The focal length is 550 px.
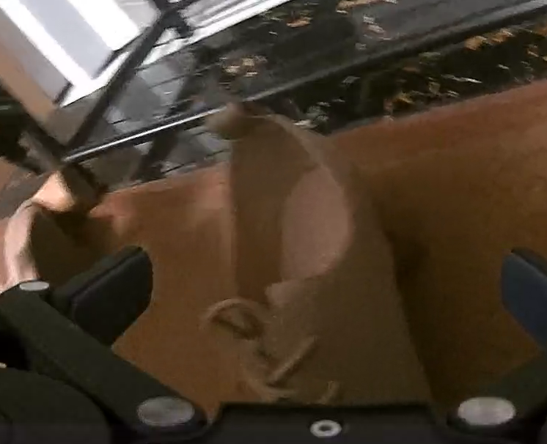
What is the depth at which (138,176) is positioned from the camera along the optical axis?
1.860ft

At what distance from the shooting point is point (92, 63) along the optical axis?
92.4 cm

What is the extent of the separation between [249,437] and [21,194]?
82.8 cm

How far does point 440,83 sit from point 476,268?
15.9 centimetres

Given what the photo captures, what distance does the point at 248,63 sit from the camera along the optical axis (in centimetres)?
57.4

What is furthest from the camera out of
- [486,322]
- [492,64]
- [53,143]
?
[53,143]

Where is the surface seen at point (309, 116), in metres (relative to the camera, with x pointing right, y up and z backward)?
(0.029, 0.086, -0.440)

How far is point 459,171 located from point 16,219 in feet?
1.321

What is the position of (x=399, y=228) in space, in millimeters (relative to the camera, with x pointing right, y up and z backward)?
(73, -5, -312)

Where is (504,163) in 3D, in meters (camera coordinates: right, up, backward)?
(0.130, 0.030, -0.289)

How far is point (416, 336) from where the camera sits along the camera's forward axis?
26.4 centimetres

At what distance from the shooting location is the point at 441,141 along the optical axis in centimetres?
33.1

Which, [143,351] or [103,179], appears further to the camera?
[103,179]

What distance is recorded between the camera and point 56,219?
0.540m

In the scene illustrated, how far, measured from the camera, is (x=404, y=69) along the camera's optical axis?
40.0 centimetres

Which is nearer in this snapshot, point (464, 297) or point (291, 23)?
point (464, 297)

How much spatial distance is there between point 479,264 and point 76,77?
34.12 inches

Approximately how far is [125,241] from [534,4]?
39.1 cm

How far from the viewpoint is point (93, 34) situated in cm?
89.1

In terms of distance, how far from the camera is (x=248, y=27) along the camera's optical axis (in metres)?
0.644

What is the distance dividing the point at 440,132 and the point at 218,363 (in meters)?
0.203

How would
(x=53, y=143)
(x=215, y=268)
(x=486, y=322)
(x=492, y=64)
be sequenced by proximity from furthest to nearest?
(x=53, y=143), (x=215, y=268), (x=492, y=64), (x=486, y=322)

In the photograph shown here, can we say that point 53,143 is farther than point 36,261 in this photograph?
Yes
